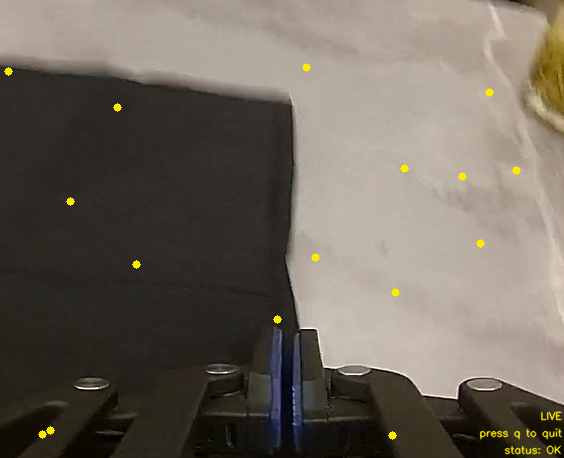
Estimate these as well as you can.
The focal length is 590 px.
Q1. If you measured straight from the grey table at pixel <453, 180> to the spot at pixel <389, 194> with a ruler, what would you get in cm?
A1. approx. 3.7 centimeters

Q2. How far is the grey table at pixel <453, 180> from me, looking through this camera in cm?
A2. approx. 26.3 centimeters

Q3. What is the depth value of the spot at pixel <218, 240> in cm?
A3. approx. 21.1 centimeters

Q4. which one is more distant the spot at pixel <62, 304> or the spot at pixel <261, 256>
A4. the spot at pixel <261, 256>

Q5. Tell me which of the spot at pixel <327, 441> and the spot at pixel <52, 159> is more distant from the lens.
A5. the spot at pixel <52, 159>

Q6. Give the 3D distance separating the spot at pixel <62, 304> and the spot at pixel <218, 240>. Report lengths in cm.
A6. approx. 6.3 centimeters

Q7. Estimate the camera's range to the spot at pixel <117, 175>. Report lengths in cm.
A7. approx. 22.7 centimeters

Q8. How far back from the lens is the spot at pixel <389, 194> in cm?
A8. approx. 24.8 centimeters

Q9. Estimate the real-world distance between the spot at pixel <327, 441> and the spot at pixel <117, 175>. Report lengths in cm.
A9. approx. 16.4 centimeters

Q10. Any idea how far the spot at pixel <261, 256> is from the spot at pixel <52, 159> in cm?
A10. approx. 9.5 centimeters

